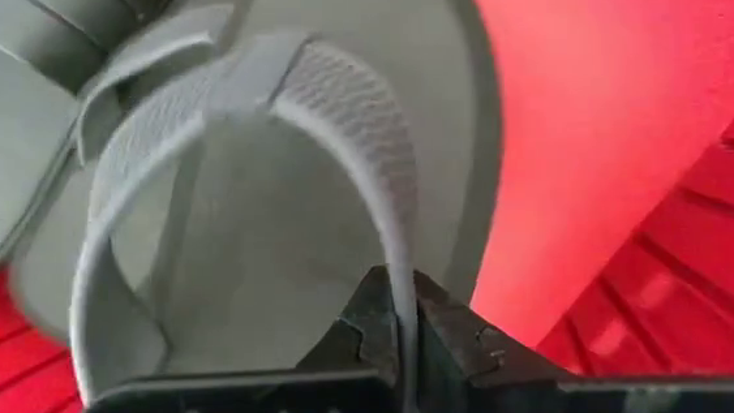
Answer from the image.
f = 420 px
[request] Estimate the camera's range to the spot at pixel (597, 215).
1: 0.117 m
2: 0.250 m
3: 0.533 m
[reply] 2
[request] Say how far the spot at pixel (243, 392) is from the spot at pixel (549, 228).
1: 0.257 m
2: 0.394 m
3: 0.603 m
4: 0.168 m
[reply] 1
[request] Measure how far the spot at pixel (348, 349) and the spot at pixel (682, 91) are from each other.
1: 0.167 m
2: 0.112 m
3: 0.248 m
[reply] 3
[request] Work out whether the spot at pixel (348, 349) or the spot at pixel (549, 228) is the more distant one.
1: the spot at pixel (549, 228)
2: the spot at pixel (348, 349)
[reply] 1
[request] Please tell me the depth of the spot at pixel (682, 91) as seen from the camera.
1: 0.225 m
2: 0.106 m
[reply] 1
[request] How far is the spot at pixel (243, 392) from where the picture was taken?
1: 0.065 m
2: 0.035 m
3: 0.122 m
[reply] 2
[request] Please give distance of the spot at pixel (597, 215) from the spot at pixel (31, 121).
1: 0.560 m
2: 0.916 m
3: 0.343 m
[reply] 3
